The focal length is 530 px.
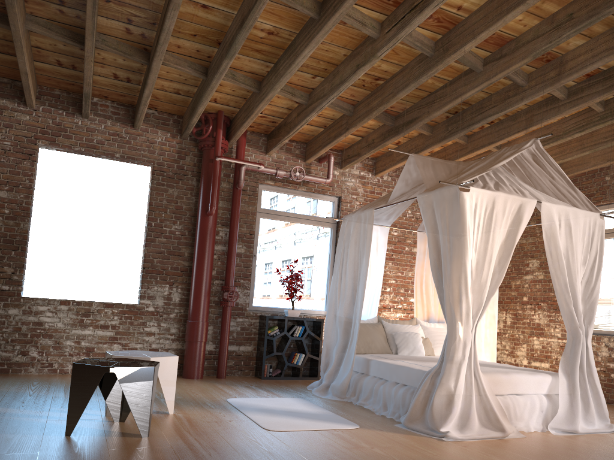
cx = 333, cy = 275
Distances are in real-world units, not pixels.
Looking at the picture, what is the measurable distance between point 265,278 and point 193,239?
1132 millimetres

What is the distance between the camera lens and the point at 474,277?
458 centimetres

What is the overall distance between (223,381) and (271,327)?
1.03 metres

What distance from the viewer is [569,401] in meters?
4.91

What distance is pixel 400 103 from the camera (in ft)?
20.6

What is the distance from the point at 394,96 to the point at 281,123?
1931 mm

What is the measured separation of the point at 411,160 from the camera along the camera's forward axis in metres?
5.56

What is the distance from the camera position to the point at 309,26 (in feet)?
15.2

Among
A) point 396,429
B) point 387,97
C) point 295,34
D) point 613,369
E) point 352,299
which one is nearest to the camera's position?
point 396,429

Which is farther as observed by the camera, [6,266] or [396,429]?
[6,266]

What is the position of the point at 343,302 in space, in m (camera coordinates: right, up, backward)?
(0.12, -0.31, -6.11)

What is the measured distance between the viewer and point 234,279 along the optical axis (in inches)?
283

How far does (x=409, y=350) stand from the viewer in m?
6.24

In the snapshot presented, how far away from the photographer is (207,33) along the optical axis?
16.3ft

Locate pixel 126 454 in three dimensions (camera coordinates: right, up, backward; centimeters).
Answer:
(-125, -109, -322)

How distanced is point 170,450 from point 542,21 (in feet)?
14.7

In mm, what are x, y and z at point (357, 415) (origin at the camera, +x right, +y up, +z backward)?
(234, -1312, -4961)

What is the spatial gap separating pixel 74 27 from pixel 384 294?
17.3 ft

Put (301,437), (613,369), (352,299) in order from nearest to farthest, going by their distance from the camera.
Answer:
(301,437)
(352,299)
(613,369)

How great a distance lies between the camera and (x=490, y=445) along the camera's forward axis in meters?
4.09

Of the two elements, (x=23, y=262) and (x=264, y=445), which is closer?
(x=264, y=445)

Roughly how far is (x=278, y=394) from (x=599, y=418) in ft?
10.7

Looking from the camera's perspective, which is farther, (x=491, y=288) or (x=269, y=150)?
(x=269, y=150)
